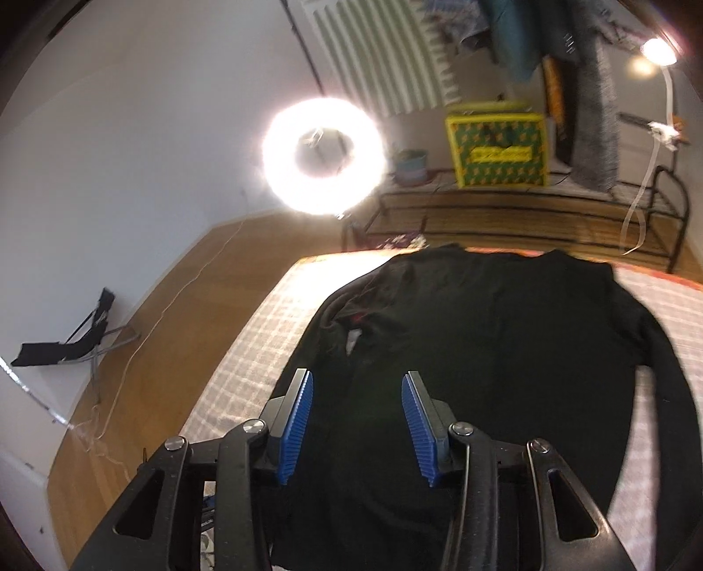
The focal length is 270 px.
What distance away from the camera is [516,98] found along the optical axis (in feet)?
2.10

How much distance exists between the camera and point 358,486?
0.27m

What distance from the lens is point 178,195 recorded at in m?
2.02

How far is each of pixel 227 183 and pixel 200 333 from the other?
1.58 metres

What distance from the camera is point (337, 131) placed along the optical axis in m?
0.59

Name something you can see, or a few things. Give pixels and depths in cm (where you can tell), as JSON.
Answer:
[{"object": "yellow box", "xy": [497, 149], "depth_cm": 70.9}, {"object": "ring light", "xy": [325, 156]}, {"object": "folded stand", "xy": [68, 346]}]

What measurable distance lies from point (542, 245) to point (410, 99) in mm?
742

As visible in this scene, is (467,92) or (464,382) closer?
(464,382)

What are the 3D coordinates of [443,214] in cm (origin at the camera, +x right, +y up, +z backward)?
(41.8, 41.5, -117.6)

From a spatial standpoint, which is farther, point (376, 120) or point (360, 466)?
point (376, 120)

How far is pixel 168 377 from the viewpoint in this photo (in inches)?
44.04

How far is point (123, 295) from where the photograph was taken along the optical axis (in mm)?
1688

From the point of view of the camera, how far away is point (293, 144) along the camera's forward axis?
556mm

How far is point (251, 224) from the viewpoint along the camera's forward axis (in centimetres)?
201.4

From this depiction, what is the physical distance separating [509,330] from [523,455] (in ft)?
1.04

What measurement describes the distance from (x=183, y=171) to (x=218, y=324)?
1.81m

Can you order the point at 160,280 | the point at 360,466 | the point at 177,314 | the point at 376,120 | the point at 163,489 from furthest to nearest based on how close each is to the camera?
the point at 160,280 > the point at 177,314 > the point at 376,120 > the point at 360,466 > the point at 163,489

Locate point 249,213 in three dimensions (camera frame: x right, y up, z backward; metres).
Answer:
(-0.968, 0.835, -2.293)
